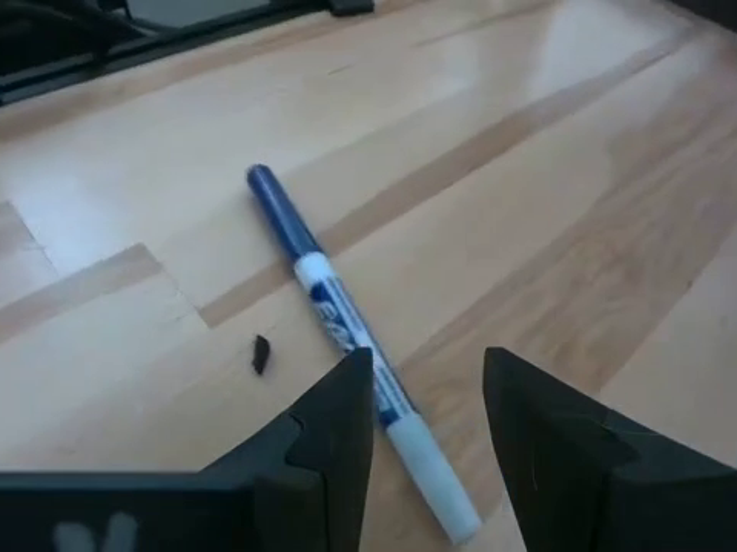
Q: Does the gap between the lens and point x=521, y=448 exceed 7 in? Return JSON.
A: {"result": false}
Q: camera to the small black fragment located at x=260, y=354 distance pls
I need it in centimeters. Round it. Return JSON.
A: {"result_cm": 15}
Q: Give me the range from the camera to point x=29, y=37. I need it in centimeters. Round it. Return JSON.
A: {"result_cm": 21}
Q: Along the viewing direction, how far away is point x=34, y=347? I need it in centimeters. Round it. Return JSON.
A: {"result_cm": 14}
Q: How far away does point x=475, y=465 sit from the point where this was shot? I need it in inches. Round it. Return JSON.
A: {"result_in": 5}
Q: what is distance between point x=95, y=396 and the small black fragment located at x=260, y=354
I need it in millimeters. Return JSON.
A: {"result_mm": 44}
